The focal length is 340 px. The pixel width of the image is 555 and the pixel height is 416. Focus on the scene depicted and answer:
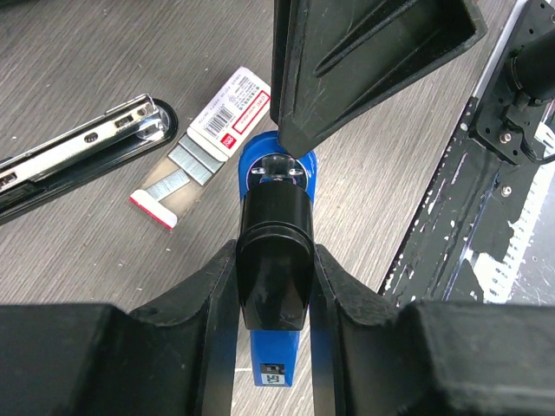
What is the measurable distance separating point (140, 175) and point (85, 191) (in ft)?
0.130

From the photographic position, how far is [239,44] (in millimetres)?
289

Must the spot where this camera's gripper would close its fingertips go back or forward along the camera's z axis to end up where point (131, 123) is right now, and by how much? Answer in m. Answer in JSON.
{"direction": "forward", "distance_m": 0.081}

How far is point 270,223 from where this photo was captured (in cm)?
11.7

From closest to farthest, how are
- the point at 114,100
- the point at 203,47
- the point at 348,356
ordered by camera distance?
the point at 348,356, the point at 114,100, the point at 203,47

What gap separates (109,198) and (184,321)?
0.710ft

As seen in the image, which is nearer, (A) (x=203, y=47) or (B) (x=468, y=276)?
(A) (x=203, y=47)

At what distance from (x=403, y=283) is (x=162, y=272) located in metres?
0.209

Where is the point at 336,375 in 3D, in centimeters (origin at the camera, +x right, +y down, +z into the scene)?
(1.2, 3.4, 6.9)

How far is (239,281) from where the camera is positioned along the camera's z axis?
12.4cm

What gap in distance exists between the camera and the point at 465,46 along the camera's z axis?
11.1cm

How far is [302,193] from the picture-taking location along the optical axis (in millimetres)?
134

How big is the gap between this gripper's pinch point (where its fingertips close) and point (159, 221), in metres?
0.128

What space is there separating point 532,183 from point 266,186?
36.1cm

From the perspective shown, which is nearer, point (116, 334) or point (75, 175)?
point (116, 334)

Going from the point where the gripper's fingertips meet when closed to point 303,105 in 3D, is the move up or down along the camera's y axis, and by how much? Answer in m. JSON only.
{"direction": "up", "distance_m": 0.058}

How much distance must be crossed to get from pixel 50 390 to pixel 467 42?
13.5cm

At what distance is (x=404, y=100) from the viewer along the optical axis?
330mm

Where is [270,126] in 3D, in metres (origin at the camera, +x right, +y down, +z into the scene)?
(-0.006, -0.070, 0.290)

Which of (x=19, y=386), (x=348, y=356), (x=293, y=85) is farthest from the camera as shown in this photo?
(x=293, y=85)

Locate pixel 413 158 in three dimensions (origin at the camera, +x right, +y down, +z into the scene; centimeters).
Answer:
(13.0, -4.9, 32.6)

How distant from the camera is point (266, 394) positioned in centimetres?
26.5

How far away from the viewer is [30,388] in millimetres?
30

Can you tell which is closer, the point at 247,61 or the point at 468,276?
the point at 247,61

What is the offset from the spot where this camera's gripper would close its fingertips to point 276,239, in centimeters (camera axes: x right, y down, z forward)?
(0.2, -0.7, -3.6)

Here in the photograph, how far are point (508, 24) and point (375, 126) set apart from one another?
0.222 meters

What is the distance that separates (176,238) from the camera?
0.258 metres
